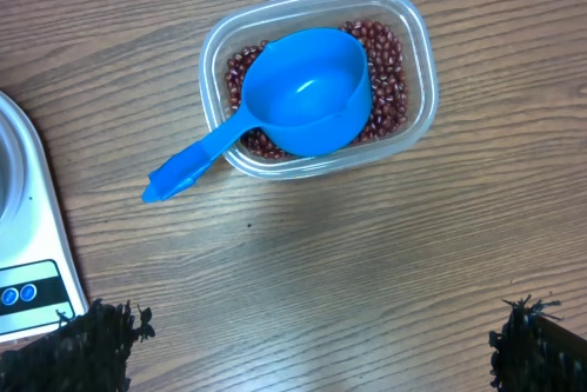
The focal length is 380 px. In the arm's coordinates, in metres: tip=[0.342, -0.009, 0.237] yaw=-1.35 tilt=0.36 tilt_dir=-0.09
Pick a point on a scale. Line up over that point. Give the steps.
Scale: pixel (13, 288)
Where the gripper would land: (289, 203)
Offset right in the picture ≈ -0.221 m
Offset up in the picture ≈ -0.067 m
Picture right, in the arm's axes = (cos(yaw), sin(yaw)) = (cos(-1.35), sin(-1.35)) = (0.219, -0.976)
Picture up, in the arm's axes = (-sin(yaw), cos(yaw)) = (0.976, 0.219)
Move = offset right × picture right + offset up × picture up = -0.221 × (0.219, -0.976) + (-0.067) × (0.976, 0.219) = (-0.114, 0.201) m
New position = tip + move = (0.342, -0.009) + (-0.114, 0.201) = (0.228, 0.192) m
Distance to move = √((-0.114)² + 0.201²) = 0.231 m
Lined up before moving (within 0.02 m)? 0.231 ≥ 0.02, so no
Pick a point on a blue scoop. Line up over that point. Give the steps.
Blue scoop: pixel (306, 85)
Where the gripper would land: (289, 203)
Offset right in the picture ≈ 0.012 m
Offset up in the picture ≈ 0.097 m
Picture right, in the arm's axes = (cos(yaw), sin(yaw)) = (cos(-1.35), sin(-1.35)) = (0.219, -0.976)
Picture up, in the arm's axes = (-sin(yaw), cos(yaw)) = (0.976, 0.219)
Move = offset right × picture right + offset up × picture up = 0.012 × (0.219, -0.976) + 0.097 × (0.976, 0.219) = (0.097, 0.010) m
New position = tip + move = (0.342, -0.009) + (0.097, 0.010) = (0.439, 0.001) m
Distance to move = √(0.097² + 0.010²) = 0.098 m
Lined up before moving (within 0.02 m)? 0.098 ≥ 0.02, so no
